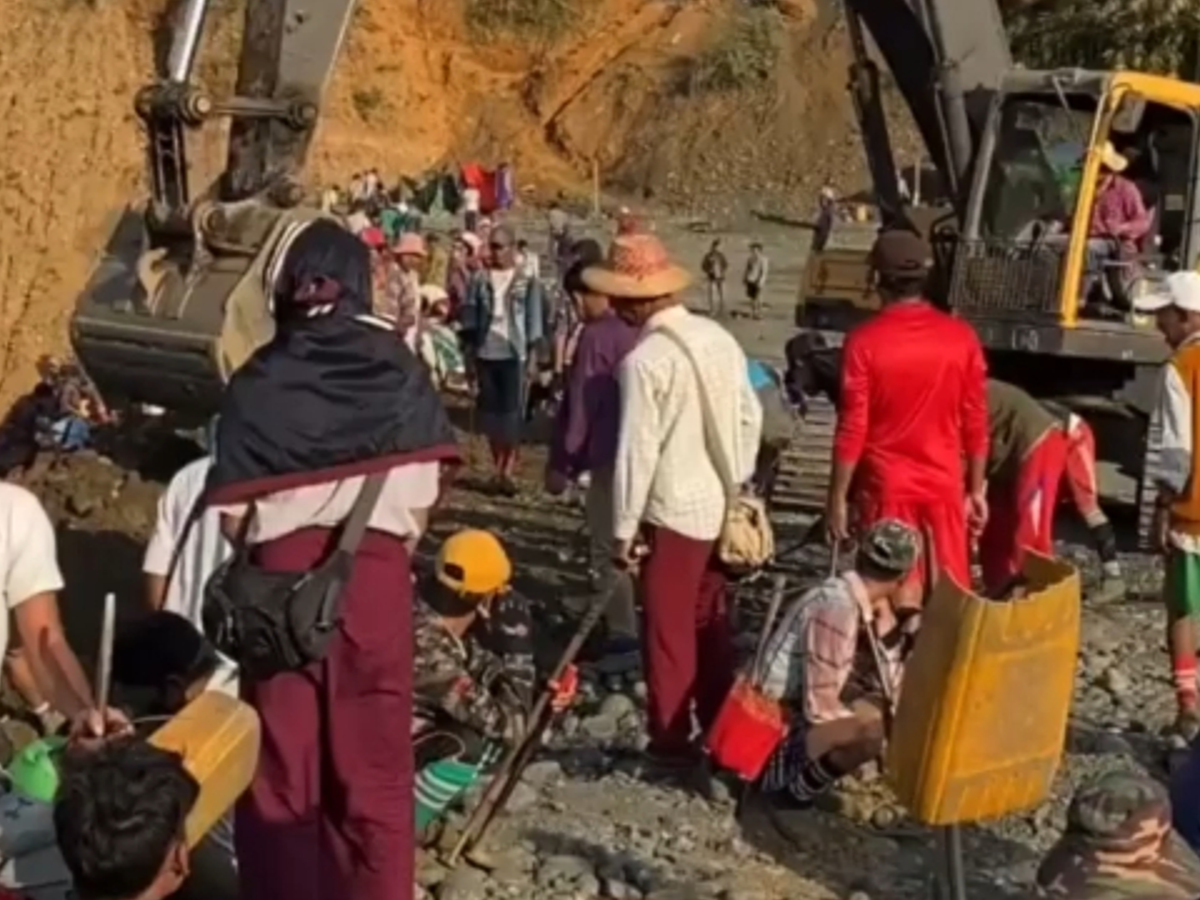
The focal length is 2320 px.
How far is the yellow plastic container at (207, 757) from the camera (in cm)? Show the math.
Edge pixels: (214, 688), (194, 848)
Actual span: about 32.2 cm
Apparent span = sqrt((214 - 194)^2 + (848 - 688)^2) = 161 px
Distance = focal length * actual span / apparent span = 2320 * 32.2 / 161 = 464.0 cm
